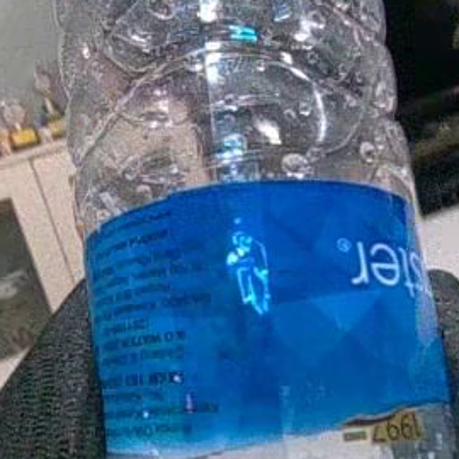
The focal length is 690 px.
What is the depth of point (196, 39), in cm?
8.1
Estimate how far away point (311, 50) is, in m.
0.084
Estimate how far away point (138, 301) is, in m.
0.072
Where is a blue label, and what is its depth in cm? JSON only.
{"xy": [262, 310], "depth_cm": 6.8}
